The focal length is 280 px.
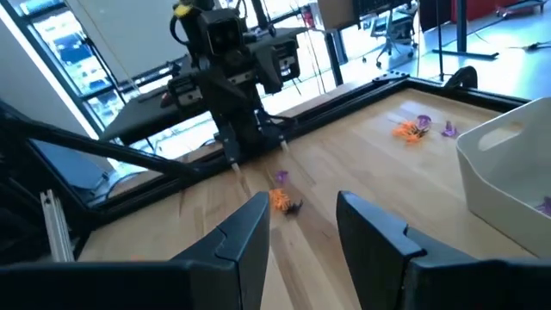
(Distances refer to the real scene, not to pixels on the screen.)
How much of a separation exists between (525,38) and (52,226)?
3777 mm

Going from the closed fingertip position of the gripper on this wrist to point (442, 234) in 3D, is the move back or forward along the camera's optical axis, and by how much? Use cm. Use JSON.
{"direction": "forward", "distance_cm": 18.3}

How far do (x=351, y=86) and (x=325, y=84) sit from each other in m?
2.402

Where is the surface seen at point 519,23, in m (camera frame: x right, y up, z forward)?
(2.643, 1.451, 3.066)

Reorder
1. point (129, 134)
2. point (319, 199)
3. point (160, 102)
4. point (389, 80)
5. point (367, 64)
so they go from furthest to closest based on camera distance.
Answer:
point (367, 64), point (160, 102), point (129, 134), point (389, 80), point (319, 199)

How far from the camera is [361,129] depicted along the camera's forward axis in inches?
20.99

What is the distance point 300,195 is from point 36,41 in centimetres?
312.0

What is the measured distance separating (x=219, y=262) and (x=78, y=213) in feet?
1.962

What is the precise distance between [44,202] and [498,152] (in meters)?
0.681

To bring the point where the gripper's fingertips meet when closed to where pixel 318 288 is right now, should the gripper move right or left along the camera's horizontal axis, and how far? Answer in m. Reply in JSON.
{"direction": "right", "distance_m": 0.029}

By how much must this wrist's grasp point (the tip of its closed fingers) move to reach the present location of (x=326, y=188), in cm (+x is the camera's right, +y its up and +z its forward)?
(5.9, -3.1, 31.0)

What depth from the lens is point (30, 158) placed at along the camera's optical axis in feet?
1.510

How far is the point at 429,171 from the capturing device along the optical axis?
1.234ft

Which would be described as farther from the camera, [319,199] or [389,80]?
[389,80]

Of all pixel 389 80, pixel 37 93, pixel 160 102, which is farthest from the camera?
pixel 37 93

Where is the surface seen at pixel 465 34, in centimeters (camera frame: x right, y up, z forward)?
(186.7, 122.2, 279.8)

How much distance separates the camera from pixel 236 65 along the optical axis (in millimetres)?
374

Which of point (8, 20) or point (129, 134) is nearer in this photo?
point (129, 134)

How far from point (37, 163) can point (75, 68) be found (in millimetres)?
2715

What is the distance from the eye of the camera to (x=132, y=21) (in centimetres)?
244.5

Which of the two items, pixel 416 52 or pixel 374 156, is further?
pixel 416 52

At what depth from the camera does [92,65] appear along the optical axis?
8.482 feet

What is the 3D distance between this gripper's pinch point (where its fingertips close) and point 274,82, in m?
0.244

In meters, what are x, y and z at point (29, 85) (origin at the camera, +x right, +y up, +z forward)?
(-2.255, 0.621, 2.484)

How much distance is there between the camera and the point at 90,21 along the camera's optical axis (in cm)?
238.3

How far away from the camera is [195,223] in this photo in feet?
1.481

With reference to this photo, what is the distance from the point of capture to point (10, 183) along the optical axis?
467 mm
